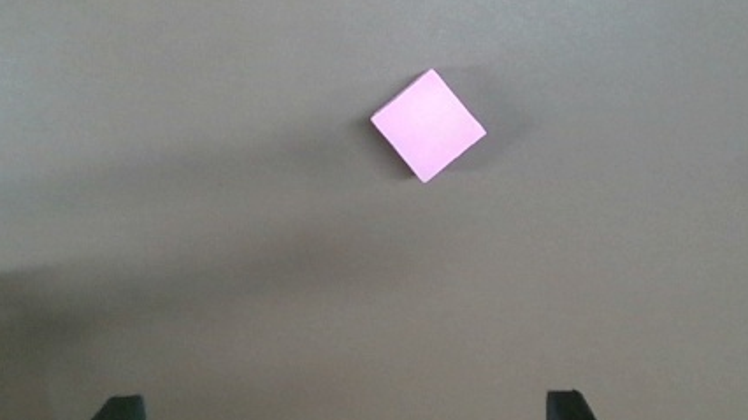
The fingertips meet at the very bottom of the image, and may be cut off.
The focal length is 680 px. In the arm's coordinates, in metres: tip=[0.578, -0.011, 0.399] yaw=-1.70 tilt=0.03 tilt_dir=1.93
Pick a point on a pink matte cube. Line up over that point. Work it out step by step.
Pink matte cube: pixel (431, 129)
Spot straight below the gripper: (390, 162)
Gap right in the image ≈ 0.031 m
Gap up in the image ≈ 0.032 m
Image right, in the arm's axes = (cos(yaw), sin(yaw)) = (cos(-1.70), sin(-1.70)) = (-0.129, -0.992)
Image up, in the arm's axes = (-sin(yaw), cos(yaw)) = (0.992, -0.129)
Move = gap right · image right + gap up · image up = 0.031 · (-0.129, -0.992) + 0.032 · (0.992, -0.129) = (0.028, -0.035) m
New position = tip + move = (0.578, -0.011) + (0.028, -0.035) = (0.606, -0.046) m
Length of the move = √(0.028² + (-0.035)²) = 0.045 m
Lined up already (within 0.02 m)? 0.045 ≥ 0.02, so no
